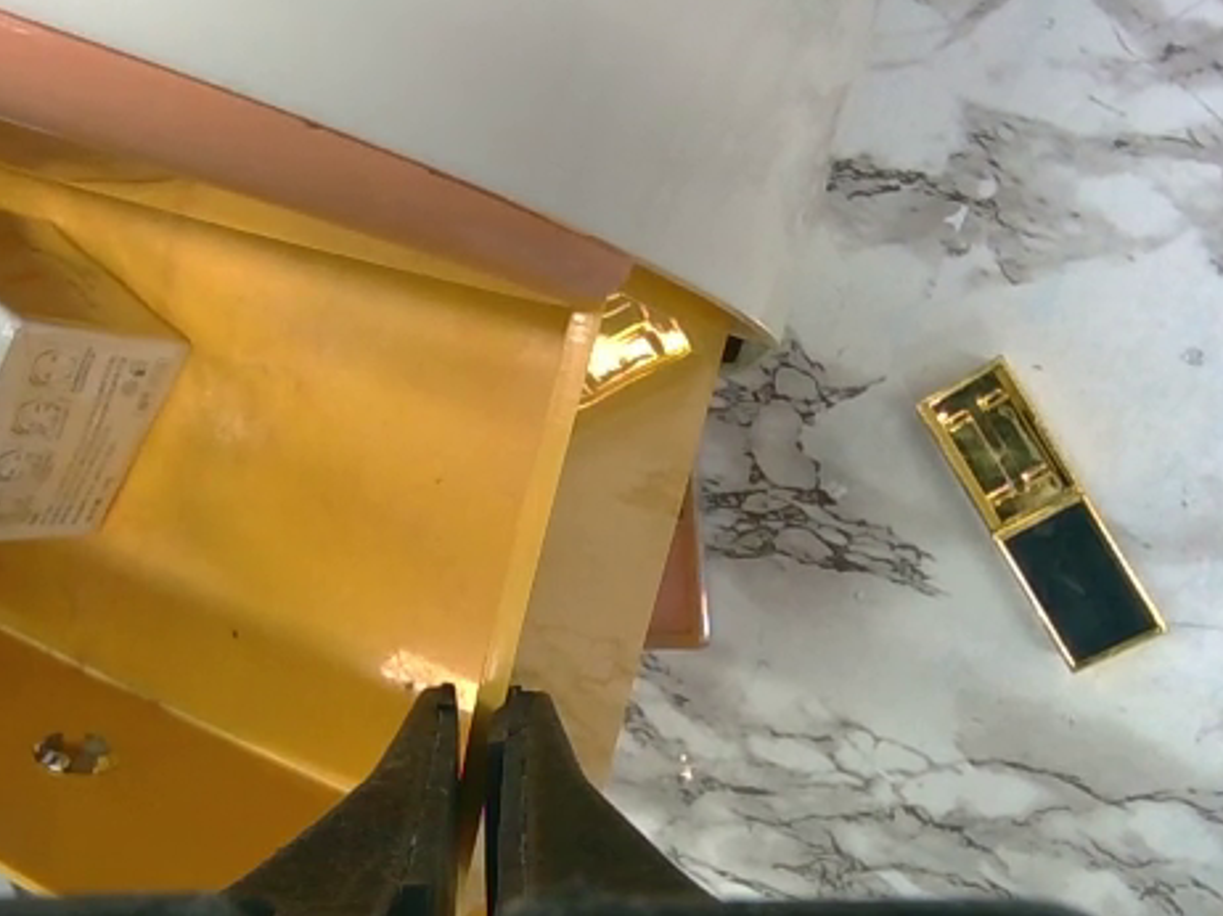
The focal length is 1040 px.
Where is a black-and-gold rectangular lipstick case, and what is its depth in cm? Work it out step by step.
Pixel: (1049, 533)
Endpoints: (959, 381), (1119, 649)
Size in pixels = sqrt((1119 - 959)^2 + (649 - 381)^2) = 312 px
True size ≈ 7.3 cm
Depth = focal length * true size / size in pixels = 1040 * 7.3 / 312 = 24.3 cm
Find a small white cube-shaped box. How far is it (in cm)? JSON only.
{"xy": [48, 366], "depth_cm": 21.1}
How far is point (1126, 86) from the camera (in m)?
0.247
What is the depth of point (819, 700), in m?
0.290
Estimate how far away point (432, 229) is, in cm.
10.4
